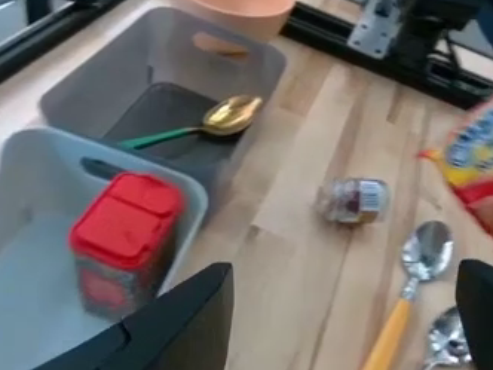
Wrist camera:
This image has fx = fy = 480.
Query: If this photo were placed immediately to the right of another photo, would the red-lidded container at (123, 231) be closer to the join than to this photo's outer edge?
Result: yes
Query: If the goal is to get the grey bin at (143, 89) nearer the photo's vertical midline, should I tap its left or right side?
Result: left
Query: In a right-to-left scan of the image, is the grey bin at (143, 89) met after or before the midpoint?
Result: after
